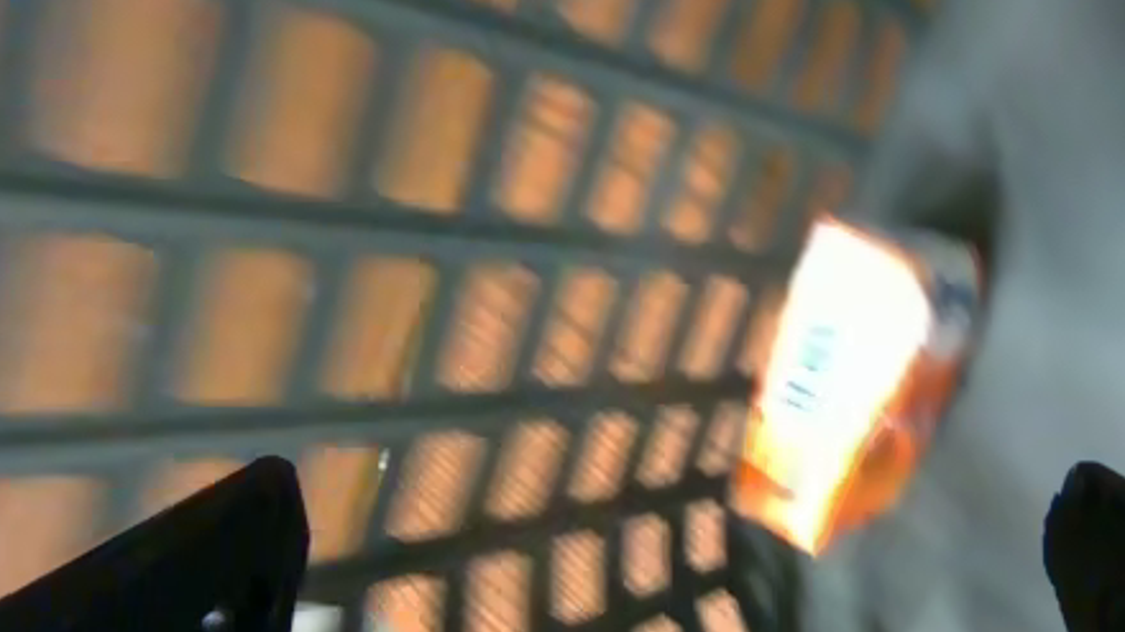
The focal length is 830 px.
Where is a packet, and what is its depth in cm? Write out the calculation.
Pixel: (855, 390)
Edges: (803, 549), (906, 233)
Apparent size = sqrt((906 - 803)^2 + (549 - 233)^2) = 332 px
True size: about 7.4 cm
Distance = focal length * true size / apparent size = 830 * 7.4 / 332 = 18.5 cm
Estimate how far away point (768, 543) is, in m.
0.24
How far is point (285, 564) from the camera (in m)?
0.10
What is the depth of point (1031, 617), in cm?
19.9
